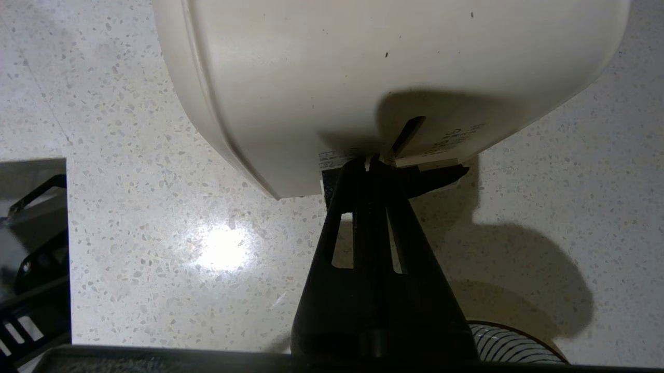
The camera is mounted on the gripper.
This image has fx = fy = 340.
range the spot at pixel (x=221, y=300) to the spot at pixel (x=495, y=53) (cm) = 22
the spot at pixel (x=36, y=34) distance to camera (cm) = 23
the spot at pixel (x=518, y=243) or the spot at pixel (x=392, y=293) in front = spot at pixel (x=392, y=293)
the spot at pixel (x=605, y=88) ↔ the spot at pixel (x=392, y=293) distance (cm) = 28
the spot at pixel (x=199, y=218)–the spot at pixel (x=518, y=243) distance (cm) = 23
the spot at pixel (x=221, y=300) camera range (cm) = 23
